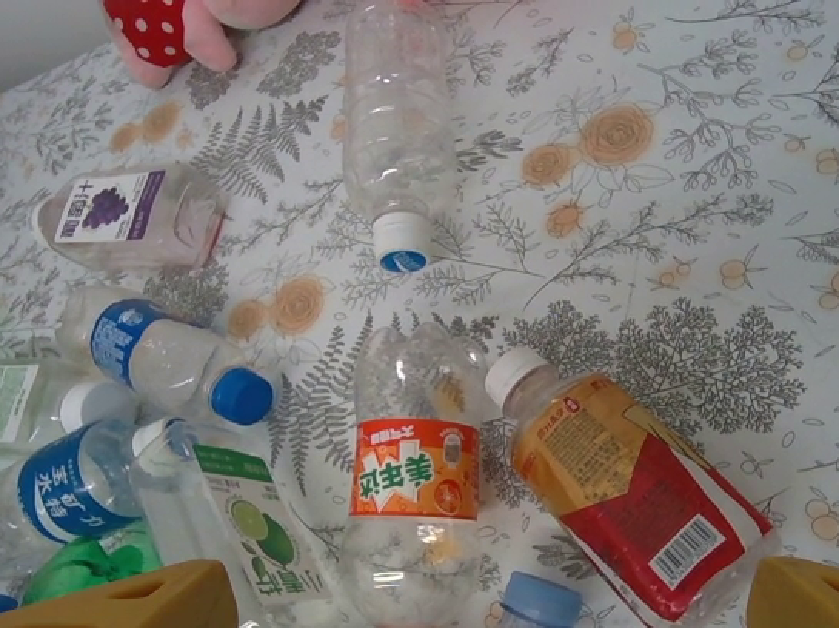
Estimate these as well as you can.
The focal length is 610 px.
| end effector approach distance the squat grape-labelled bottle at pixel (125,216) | 34.3 centimetres |
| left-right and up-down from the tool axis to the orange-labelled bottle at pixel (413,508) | left: 3.1 centimetres; down: 9.0 centimetres |
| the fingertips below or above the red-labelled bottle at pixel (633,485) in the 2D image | below |
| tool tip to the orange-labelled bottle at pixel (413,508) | 16.0 centimetres |
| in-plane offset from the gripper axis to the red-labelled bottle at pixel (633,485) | right: 5.1 centimetres; down: 6.2 centimetres |
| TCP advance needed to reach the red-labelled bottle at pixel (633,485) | 10.7 centimetres |
